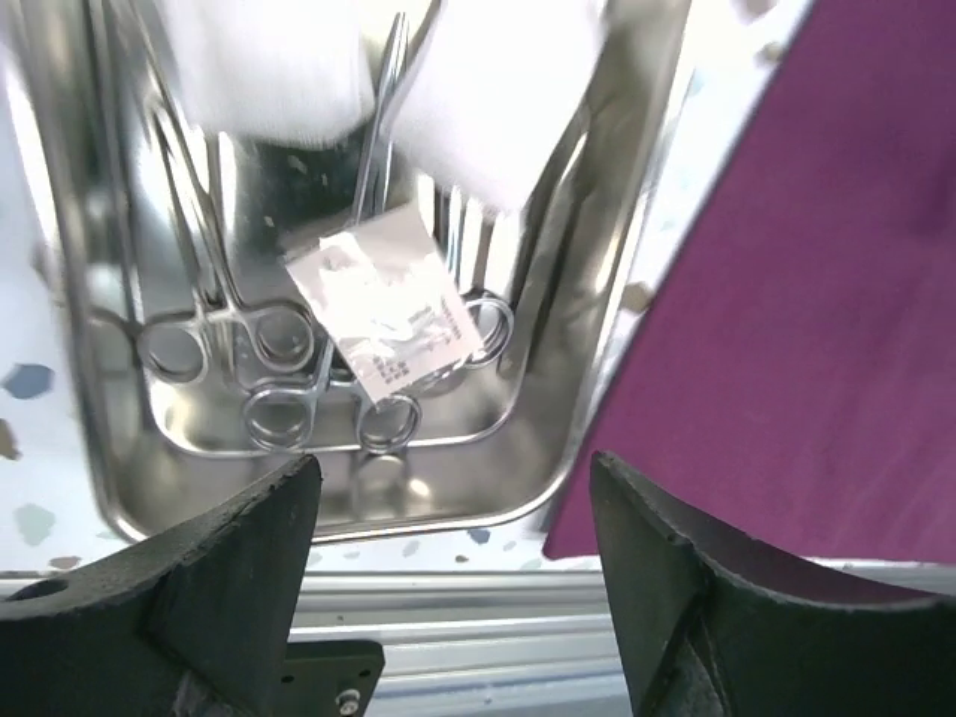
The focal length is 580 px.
Estimate the small white paper packet's real width, not how big it looks in the image. [millimetres] Leave out the unit.
48
Between the small white paper packet at (387,306) and the gauze squares at (269,60), how far is it (millimetres)? Leave out the unit.
84
Which of these is closer to the viewer: the gauze squares or the small white paper packet?
gauze squares
Give the depth of the instruments relative to the camera. [millimetres] Leave out the unit.
204
